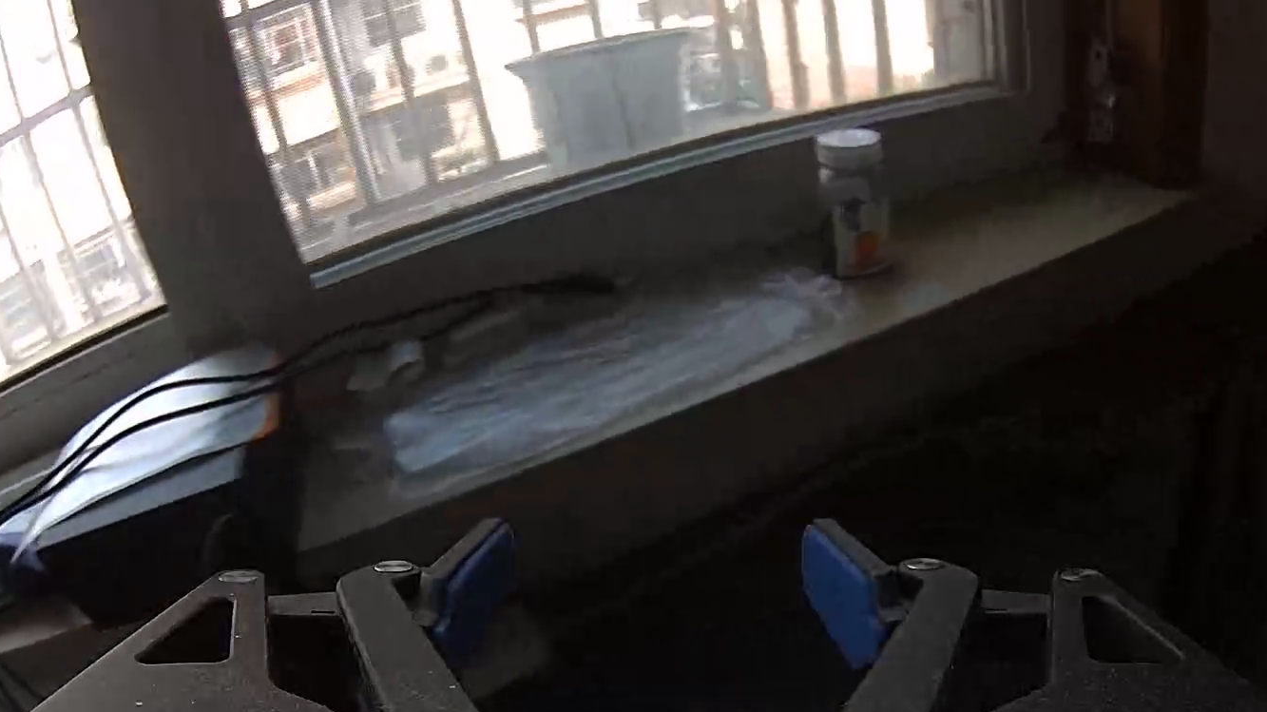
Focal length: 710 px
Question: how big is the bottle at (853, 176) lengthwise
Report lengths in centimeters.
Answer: ~8.8 cm

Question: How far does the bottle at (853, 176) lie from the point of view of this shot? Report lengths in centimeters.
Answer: ~39.4 cm

